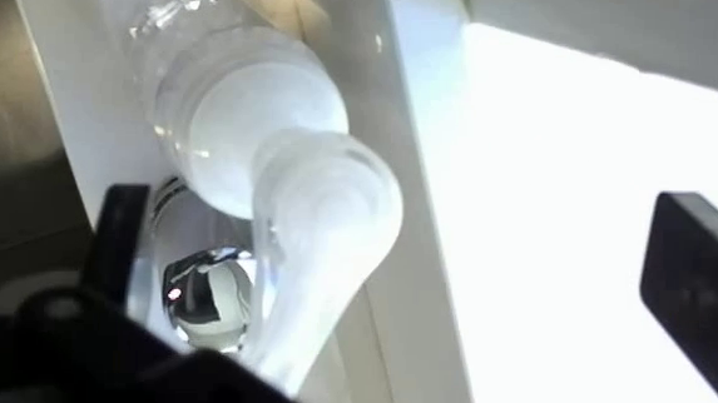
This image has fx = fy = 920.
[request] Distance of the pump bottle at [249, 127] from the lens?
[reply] 209 mm
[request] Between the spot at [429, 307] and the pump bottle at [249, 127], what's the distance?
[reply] 119 mm
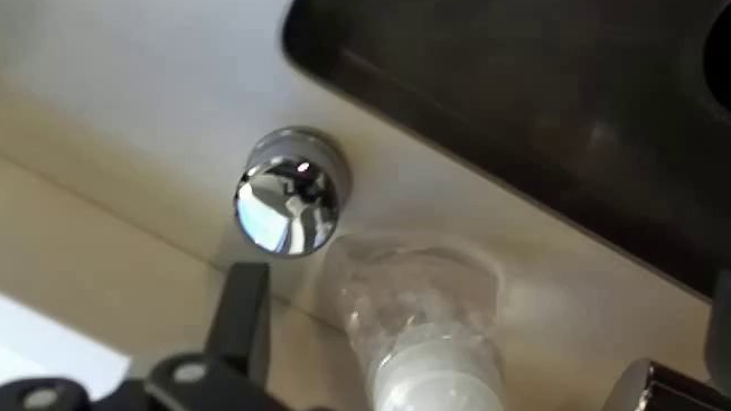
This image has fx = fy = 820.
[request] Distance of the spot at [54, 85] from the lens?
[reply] 348 mm
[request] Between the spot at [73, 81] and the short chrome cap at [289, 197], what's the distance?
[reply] 116 mm
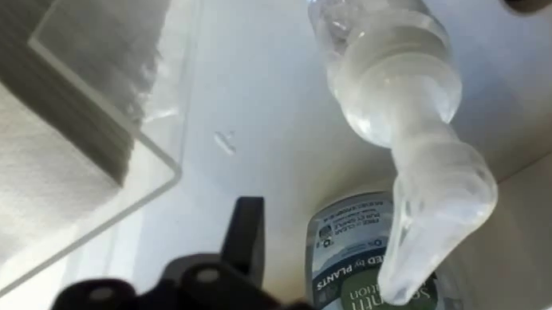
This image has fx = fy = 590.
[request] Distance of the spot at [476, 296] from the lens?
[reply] 347 mm
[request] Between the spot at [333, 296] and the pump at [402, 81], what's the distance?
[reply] 177 mm
